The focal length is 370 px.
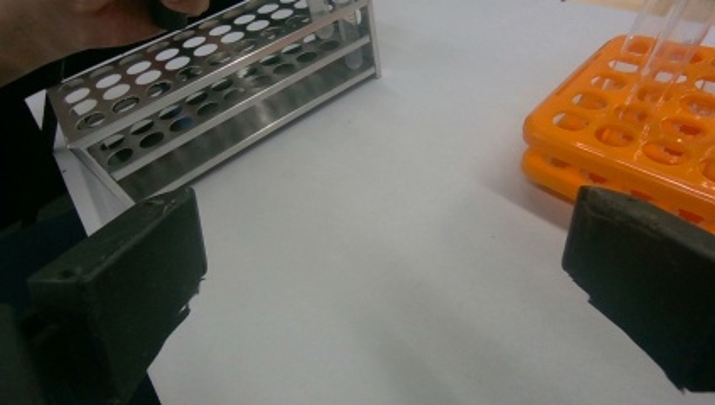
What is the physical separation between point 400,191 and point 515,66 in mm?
177

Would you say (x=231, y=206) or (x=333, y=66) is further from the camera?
(x=333, y=66)

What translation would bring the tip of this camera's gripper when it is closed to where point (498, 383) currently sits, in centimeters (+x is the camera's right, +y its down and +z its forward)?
(5.4, 7.5, 5.0)

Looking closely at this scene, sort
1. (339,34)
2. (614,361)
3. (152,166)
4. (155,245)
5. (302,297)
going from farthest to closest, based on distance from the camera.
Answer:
1. (339,34)
2. (152,166)
3. (302,297)
4. (614,361)
5. (155,245)

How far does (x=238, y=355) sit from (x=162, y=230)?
14.3 cm

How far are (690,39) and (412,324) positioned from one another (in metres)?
0.180

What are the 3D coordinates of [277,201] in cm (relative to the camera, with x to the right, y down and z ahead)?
(-5.7, 0.0, 26.2)

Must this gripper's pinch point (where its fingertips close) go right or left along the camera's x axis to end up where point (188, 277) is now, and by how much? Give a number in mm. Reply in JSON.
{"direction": "left", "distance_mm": 46}

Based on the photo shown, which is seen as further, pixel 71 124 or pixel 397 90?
pixel 397 90

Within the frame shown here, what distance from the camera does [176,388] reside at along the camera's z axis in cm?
18.5

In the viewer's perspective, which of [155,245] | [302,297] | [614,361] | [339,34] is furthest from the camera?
[339,34]

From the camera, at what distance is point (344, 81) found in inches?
12.91

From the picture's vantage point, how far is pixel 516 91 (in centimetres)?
30.1

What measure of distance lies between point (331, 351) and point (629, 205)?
152 mm

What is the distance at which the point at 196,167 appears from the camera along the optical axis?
28.1 centimetres

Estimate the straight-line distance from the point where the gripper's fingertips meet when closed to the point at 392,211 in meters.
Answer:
0.127

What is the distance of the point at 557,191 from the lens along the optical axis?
8.44 inches

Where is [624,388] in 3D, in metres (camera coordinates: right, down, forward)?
(0.113, 0.079, 0.153)

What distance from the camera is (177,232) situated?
3.03 inches

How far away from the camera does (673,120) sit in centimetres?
18.6

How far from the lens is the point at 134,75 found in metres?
0.266

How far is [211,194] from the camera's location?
277 mm

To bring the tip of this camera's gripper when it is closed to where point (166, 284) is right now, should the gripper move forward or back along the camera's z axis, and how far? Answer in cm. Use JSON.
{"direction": "back", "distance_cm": 4.0}

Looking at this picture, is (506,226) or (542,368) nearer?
(542,368)

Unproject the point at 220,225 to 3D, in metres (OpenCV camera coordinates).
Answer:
(-0.095, 0.016, 0.255)

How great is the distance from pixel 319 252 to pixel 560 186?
14.7cm
